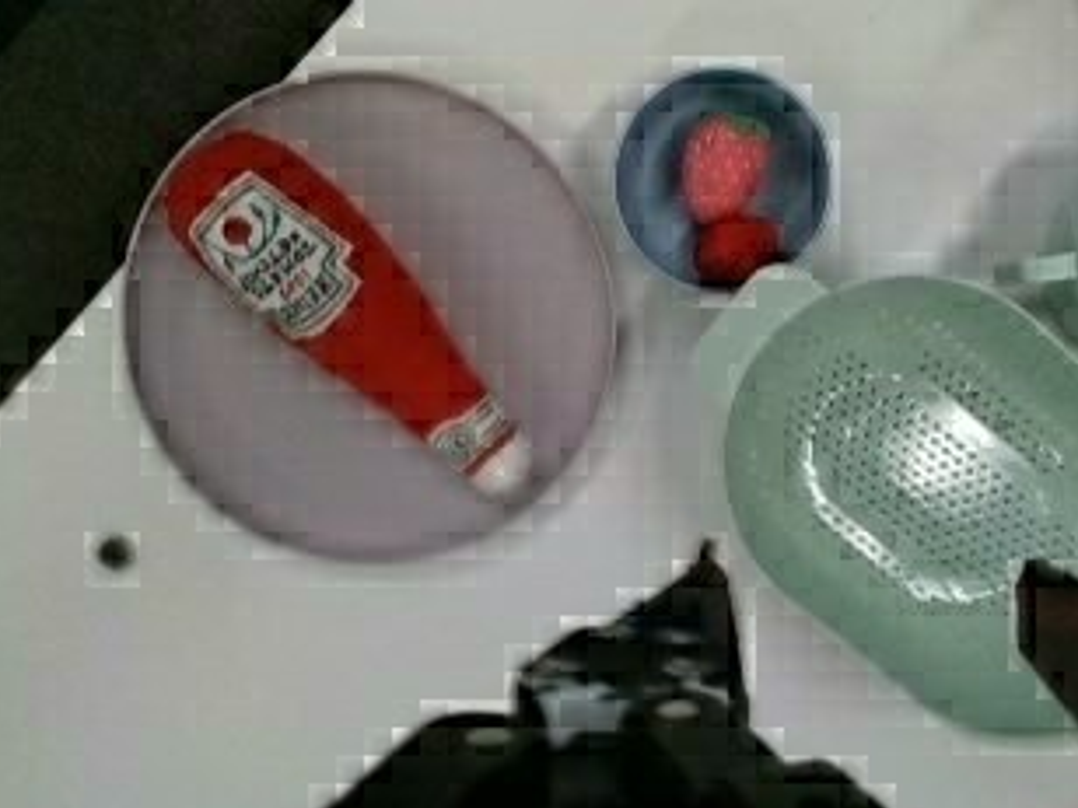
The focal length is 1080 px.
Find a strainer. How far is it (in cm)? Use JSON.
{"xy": [967, 473], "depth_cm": 52.9}
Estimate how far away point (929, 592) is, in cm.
52.8
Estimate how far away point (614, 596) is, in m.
0.572
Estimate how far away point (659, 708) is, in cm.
11.0
